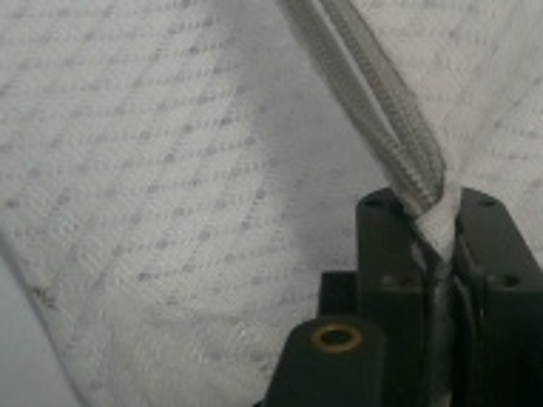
1. Camera-to-spot at (89,109) range? I need it in centimetres.
Approximately 12.7 cm
2. Please give distance of the spot at (200,112) from the spot at (271,166). I need it in centimetres.
Approximately 1.9 cm
3. What is the depth value of the spot at (271,166)? I need it in centimetres.
Approximately 11.9 cm
